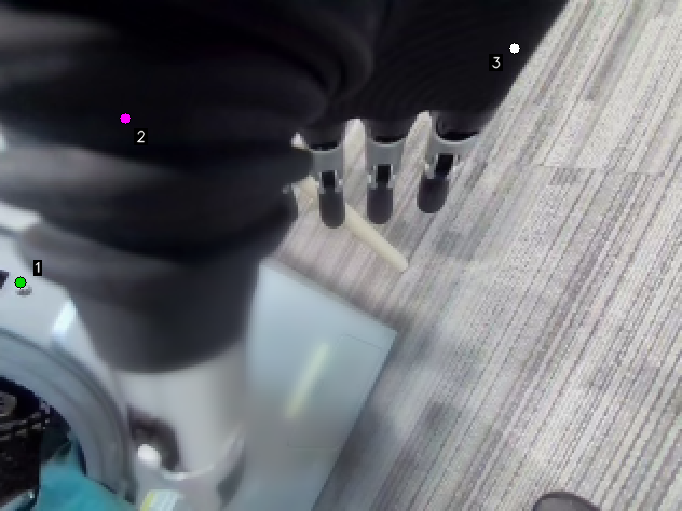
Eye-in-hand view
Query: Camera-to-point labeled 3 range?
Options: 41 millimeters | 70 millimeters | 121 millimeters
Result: 70 millimeters
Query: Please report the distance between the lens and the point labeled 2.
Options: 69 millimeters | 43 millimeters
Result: 43 millimeters
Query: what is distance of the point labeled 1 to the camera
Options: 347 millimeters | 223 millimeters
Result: 223 millimeters
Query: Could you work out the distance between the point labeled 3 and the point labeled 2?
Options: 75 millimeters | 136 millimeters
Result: 75 millimeters
